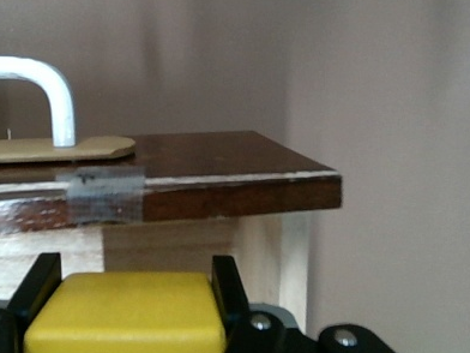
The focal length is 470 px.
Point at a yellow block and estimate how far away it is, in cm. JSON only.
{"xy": [112, 334], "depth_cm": 12.3}
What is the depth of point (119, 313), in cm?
13.1
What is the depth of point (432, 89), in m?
0.332
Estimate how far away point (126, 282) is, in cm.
15.0
